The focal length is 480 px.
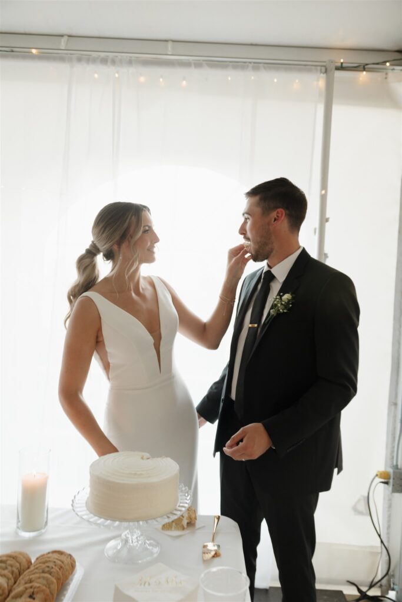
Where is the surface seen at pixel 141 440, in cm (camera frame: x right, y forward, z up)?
(-27, 221, -65)

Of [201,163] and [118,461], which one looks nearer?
[118,461]

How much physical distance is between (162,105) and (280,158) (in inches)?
32.2

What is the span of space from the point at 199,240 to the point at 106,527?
2035mm

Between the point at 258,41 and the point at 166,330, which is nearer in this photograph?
the point at 166,330

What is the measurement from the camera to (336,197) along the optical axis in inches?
120

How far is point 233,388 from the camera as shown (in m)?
2.20

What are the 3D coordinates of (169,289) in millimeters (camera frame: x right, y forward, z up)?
(-172, 2631, 63)

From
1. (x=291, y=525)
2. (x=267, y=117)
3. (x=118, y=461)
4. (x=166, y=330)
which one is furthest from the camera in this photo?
(x=267, y=117)

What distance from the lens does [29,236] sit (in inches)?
122

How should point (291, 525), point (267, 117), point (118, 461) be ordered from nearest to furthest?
point (118, 461) < point (291, 525) < point (267, 117)

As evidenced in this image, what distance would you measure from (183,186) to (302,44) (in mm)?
1176

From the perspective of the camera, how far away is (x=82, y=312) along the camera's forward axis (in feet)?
7.01

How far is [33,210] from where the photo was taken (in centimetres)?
310

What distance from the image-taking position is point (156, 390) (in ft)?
7.38

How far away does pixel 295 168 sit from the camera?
9.78ft

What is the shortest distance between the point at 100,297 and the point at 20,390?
1322 mm

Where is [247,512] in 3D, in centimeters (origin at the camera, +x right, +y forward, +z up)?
(21, 218, -96)

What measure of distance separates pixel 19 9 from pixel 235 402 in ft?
8.41

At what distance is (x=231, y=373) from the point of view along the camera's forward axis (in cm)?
221

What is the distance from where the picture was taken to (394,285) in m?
3.10

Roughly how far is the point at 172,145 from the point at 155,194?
1.07 ft

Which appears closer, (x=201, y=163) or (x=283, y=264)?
(x=283, y=264)
